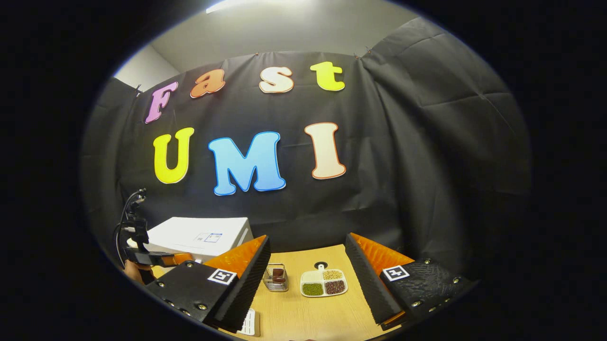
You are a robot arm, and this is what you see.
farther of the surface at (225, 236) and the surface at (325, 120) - The surface at (325, 120)
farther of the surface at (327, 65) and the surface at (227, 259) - The surface at (327, 65)
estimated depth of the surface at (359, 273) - 93 mm
